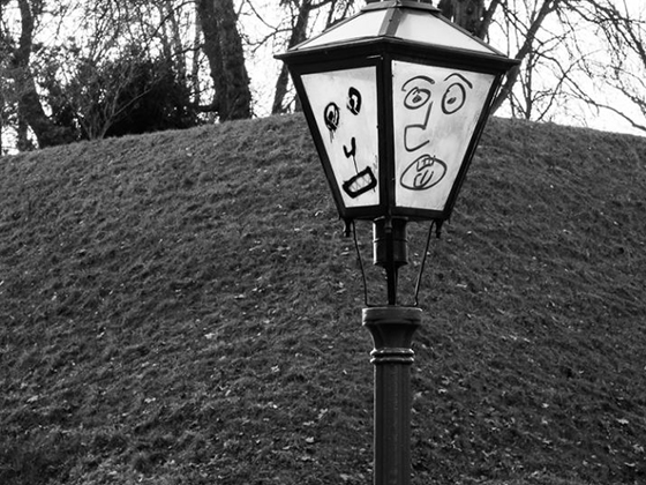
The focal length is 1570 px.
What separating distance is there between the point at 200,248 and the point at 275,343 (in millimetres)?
3115

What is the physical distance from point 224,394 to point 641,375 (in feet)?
17.4

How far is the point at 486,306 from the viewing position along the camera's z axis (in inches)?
783

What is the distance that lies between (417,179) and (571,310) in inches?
606

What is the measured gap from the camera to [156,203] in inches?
908

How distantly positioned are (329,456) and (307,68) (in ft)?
36.8

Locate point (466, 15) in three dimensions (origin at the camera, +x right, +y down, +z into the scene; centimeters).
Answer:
(261, -412, 2859)

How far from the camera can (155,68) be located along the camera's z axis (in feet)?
102

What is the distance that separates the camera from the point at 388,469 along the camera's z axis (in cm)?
522

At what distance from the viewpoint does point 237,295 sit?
19.9 meters

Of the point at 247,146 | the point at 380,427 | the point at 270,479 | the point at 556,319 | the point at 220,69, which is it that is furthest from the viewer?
the point at 220,69

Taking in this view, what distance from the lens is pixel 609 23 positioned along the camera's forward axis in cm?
2615

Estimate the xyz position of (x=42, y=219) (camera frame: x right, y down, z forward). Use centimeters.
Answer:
(-425, -34, 2386)

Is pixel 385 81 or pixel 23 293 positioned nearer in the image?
pixel 385 81

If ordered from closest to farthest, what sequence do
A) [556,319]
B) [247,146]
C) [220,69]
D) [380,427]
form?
[380,427] → [556,319] → [247,146] → [220,69]

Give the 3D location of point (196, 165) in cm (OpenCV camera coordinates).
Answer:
(-192, -116, 2395)

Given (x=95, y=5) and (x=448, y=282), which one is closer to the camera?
(x=448, y=282)

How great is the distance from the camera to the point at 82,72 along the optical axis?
3111 cm

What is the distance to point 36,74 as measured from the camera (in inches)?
1247

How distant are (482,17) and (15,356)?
42.9 feet

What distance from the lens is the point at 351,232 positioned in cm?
591

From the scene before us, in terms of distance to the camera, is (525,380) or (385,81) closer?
(385,81)

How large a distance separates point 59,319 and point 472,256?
5520 mm
